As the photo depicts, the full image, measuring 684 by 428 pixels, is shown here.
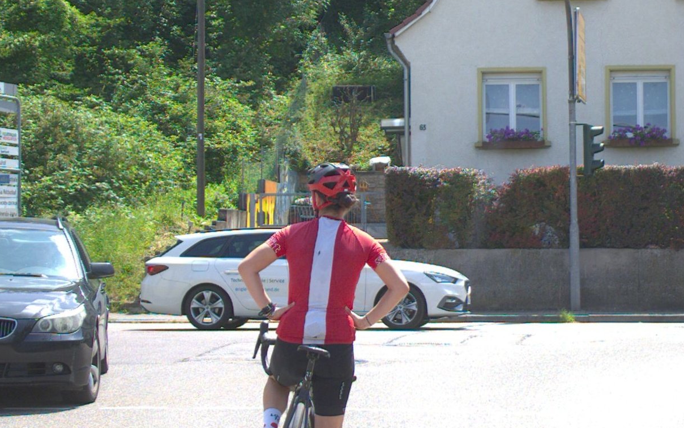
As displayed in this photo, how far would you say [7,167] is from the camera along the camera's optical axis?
37.6m

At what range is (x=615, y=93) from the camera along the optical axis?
1527 inches

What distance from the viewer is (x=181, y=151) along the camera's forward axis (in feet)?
156

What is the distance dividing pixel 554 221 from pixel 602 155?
221 inches

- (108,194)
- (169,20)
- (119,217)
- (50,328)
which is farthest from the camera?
(169,20)

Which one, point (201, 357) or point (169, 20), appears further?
point (169, 20)

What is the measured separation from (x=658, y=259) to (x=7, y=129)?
44.3 feet

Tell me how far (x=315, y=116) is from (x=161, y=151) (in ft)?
52.4

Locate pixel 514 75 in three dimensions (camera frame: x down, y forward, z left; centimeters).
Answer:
(-278, 3914, -349)

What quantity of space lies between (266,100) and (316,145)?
3582 mm

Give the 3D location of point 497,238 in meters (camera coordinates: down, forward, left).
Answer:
(0.43, 33.71, -2.71)

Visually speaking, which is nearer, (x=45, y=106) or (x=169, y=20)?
(x=45, y=106)

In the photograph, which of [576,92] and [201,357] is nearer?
[201,357]

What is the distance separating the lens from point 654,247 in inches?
1313

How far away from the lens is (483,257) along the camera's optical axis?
33.7m

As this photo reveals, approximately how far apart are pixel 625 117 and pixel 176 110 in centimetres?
1661

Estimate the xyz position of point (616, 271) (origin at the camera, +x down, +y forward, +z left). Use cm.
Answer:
(99, 3339, -475)

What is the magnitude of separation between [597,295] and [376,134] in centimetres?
2486

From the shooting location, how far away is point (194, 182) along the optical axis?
49.2 meters

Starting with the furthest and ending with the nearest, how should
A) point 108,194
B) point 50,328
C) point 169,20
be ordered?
point 169,20 → point 108,194 → point 50,328

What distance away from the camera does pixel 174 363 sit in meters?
19.5

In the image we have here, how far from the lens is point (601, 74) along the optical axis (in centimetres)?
3873

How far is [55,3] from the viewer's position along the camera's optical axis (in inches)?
1937
